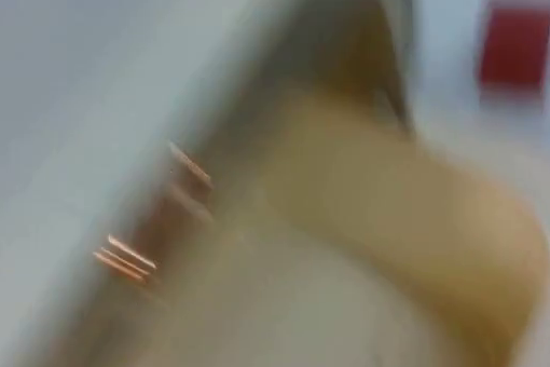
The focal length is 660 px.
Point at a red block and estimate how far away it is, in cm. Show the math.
Location: (518, 38)
Endpoints: (510, 89), (521, 4)
Size in the image = sqrt((521 - 510)^2 + (89 - 4)^2) = 86 px
True size: about 6.1 cm
Depth = focal length * true size / size in the image = 660 * 6.1 / 86 = 46.8 cm
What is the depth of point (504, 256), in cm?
46.3
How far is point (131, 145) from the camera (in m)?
0.588
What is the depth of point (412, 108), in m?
0.549
